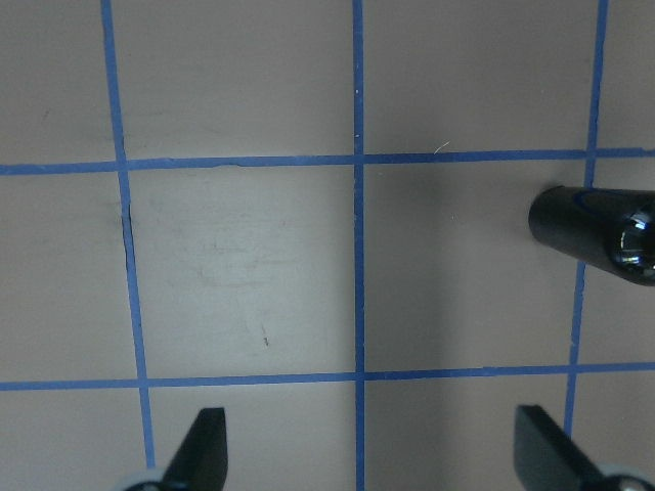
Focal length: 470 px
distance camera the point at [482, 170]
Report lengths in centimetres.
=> 48.9 cm
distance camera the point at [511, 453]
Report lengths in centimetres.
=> 55.1 cm
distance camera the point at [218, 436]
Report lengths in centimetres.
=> 13.6 cm
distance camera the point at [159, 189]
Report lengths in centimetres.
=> 48.3 cm
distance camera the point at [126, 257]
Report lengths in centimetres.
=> 49.5 cm
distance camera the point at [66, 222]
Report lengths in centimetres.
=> 48.7 cm
